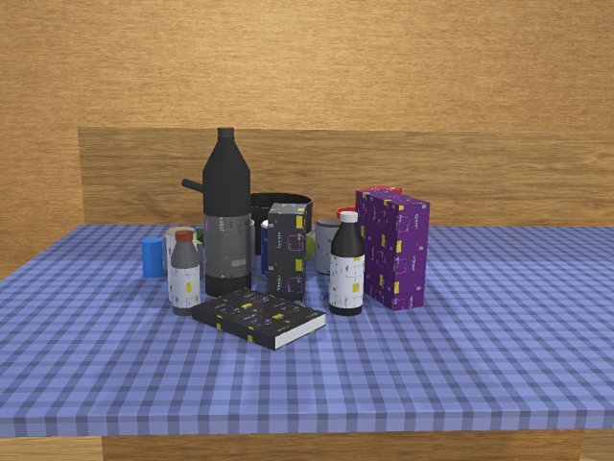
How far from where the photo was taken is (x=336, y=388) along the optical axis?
0.768 m

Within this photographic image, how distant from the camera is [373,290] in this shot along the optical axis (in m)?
1.093

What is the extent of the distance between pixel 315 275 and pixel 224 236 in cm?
25.3

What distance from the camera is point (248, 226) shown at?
1083mm

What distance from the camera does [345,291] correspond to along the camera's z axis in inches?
39.36

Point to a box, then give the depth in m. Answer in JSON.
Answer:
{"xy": [287, 251], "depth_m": 1.050}

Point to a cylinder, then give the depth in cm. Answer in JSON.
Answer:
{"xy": [152, 257], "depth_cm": 118.1}

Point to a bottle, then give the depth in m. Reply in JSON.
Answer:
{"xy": [346, 268], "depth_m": 0.990}

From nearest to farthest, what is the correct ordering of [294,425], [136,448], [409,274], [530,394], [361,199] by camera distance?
[294,425] < [530,394] < [409,274] < [361,199] < [136,448]

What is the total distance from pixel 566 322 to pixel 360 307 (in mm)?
354

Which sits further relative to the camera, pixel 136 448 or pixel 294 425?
pixel 136 448

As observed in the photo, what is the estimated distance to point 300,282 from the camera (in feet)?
3.486

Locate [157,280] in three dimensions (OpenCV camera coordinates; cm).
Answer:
(-30.1, 10.2, 117.6)

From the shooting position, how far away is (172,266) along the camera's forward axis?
38.89 inches

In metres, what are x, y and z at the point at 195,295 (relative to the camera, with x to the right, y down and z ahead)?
(-0.192, 0.111, 0.999)

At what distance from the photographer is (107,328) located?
3.091ft

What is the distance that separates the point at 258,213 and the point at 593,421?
815mm

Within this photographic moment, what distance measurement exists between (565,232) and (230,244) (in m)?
1.034

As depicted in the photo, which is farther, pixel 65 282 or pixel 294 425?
pixel 65 282

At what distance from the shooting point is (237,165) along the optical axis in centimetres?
104.2
